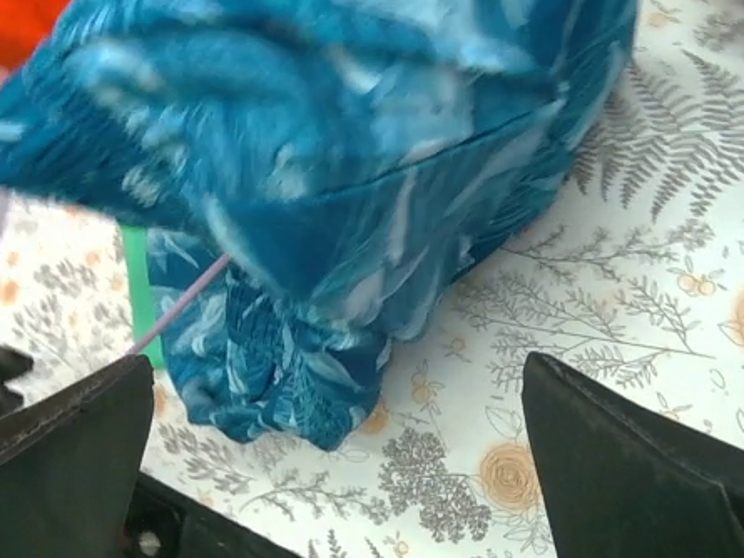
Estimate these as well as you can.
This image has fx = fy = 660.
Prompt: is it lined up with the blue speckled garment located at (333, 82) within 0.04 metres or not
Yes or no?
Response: Yes

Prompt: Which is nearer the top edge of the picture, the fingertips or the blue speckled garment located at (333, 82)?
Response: The blue speckled garment located at (333, 82)

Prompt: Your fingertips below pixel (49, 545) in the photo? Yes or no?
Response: No

